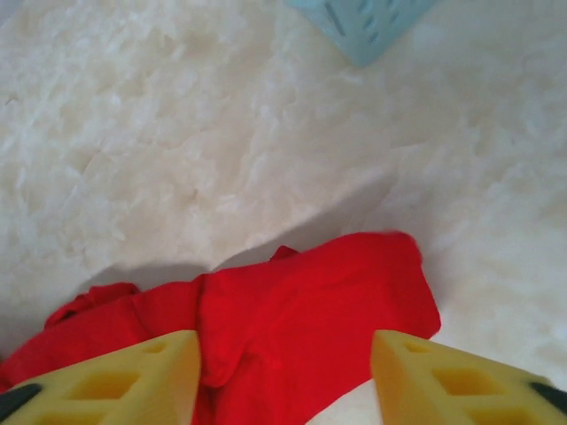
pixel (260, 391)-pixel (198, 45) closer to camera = Pixel (260, 391).
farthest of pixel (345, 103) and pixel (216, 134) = Pixel (216, 134).
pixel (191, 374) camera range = 9 centimeters.
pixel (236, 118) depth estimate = 26 centimeters.
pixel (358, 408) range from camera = 20 centimeters.
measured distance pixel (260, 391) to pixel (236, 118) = 19 centimeters.
